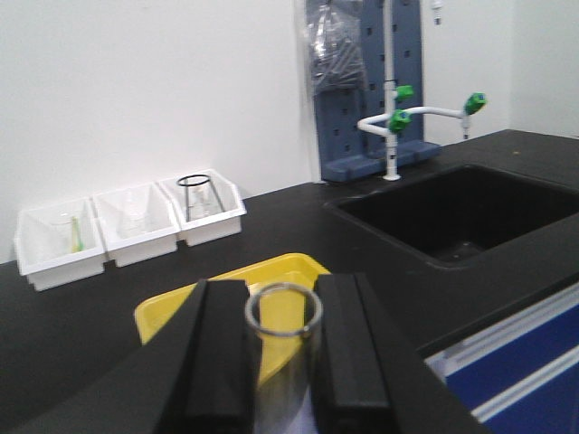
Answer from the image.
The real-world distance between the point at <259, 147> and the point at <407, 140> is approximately 0.520 m.
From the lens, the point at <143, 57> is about 1.067 m away.
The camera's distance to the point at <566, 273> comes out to 0.773 m.
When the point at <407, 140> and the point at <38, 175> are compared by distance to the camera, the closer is the point at <38, 175>.
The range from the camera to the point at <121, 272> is 0.944 m.
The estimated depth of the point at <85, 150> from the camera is 1.066 m.
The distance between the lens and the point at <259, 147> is 1.269 m.
